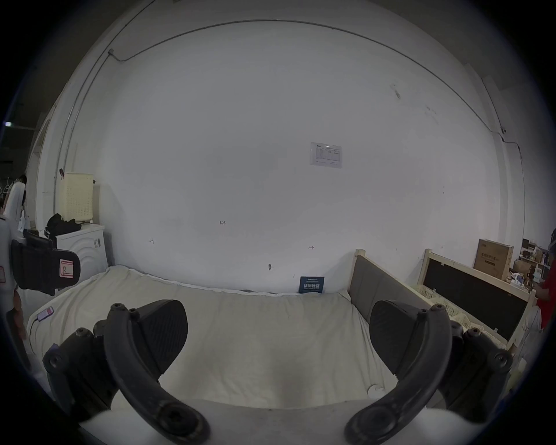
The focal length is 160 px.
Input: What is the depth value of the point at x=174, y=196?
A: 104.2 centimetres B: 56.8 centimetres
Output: A
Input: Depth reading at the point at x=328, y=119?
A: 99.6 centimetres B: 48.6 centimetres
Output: A
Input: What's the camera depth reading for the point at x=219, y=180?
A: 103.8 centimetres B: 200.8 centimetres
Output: A
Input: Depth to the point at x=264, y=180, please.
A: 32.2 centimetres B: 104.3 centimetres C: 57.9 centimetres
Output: B
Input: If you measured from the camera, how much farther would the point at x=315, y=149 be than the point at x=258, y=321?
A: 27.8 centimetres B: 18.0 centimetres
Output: A
